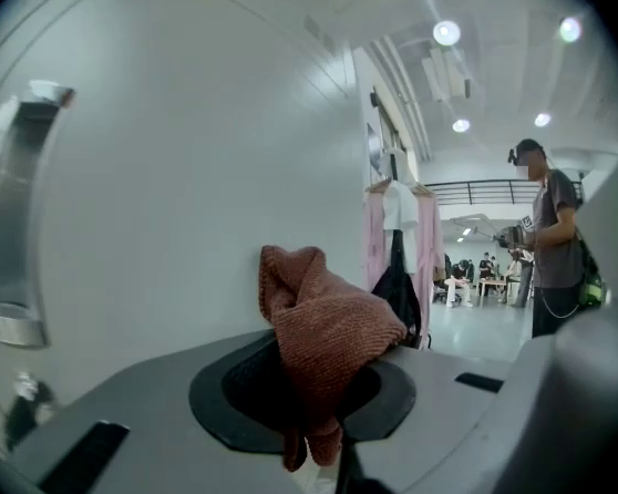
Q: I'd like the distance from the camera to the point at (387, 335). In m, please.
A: 0.071 m.
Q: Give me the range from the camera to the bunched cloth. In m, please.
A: 0.076 m.
